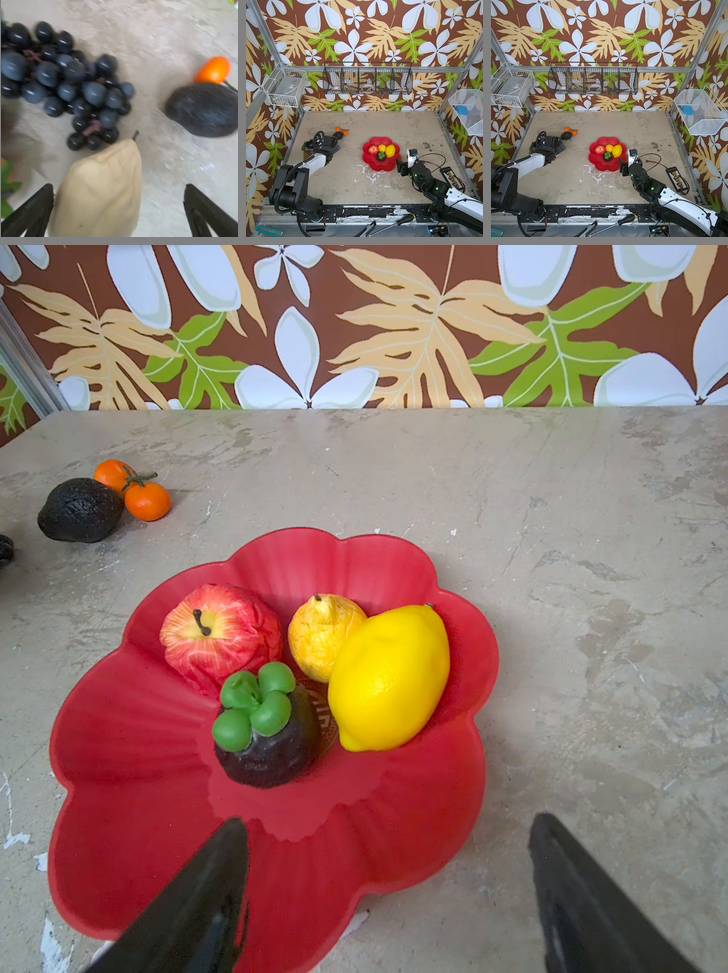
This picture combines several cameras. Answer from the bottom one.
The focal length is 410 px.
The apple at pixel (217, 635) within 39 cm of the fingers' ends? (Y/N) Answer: Y
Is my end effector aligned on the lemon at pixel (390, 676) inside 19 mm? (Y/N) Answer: N
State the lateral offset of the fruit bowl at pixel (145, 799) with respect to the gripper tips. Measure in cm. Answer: 13.4 cm left
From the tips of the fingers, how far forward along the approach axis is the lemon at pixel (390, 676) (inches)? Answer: 4.5 in
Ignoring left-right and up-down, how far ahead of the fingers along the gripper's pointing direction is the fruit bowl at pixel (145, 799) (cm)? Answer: 10.0 cm
